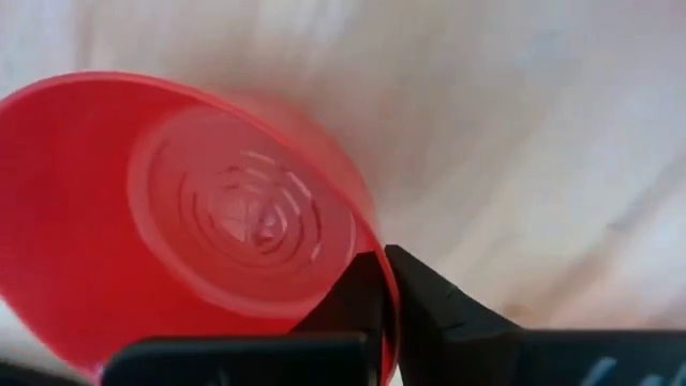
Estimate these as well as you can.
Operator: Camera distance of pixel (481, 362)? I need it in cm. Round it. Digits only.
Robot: 4
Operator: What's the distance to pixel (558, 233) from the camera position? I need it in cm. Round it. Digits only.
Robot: 13
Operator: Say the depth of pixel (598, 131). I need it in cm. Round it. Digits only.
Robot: 11
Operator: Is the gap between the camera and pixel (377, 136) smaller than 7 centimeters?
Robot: no
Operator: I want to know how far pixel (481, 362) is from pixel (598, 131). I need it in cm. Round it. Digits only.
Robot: 10
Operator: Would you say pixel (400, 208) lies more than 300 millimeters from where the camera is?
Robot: no
